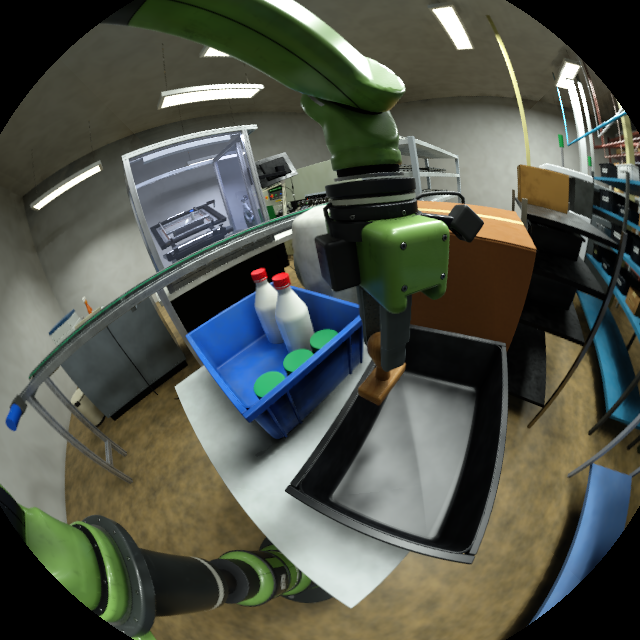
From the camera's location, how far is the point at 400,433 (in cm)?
31.1

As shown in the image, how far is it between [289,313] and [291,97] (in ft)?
19.449

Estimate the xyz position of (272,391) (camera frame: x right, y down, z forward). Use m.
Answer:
(-0.064, 0.097, 0.286)

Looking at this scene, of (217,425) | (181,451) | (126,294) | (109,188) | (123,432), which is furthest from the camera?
(109,188)

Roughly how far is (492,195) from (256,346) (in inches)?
272.03

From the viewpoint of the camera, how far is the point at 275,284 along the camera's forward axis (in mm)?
424

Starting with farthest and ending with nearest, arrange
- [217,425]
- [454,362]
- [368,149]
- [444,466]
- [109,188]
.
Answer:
[109,188] → [217,425] → [454,362] → [444,466] → [368,149]

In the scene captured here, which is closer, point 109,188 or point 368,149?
point 368,149

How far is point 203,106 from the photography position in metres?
2.505

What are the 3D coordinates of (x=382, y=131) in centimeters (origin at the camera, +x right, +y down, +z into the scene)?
(3.8, -11.5, 9.8)

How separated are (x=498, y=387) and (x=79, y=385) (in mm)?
2459

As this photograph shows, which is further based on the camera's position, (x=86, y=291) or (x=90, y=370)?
(x=86, y=291)

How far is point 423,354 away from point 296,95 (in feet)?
19.680

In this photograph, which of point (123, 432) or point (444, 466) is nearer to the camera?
point (444, 466)

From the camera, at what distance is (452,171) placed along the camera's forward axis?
4.520m

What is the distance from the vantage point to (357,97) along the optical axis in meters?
0.079

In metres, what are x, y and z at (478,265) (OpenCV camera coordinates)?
(0.267, -0.092, 0.302)

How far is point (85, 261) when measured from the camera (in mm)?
2392

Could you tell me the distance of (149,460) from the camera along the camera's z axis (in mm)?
1016

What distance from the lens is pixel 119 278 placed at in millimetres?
3042

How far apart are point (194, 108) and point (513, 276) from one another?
537.7 centimetres

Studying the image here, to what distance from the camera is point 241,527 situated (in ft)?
2.295

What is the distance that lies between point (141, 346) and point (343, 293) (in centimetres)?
182.1
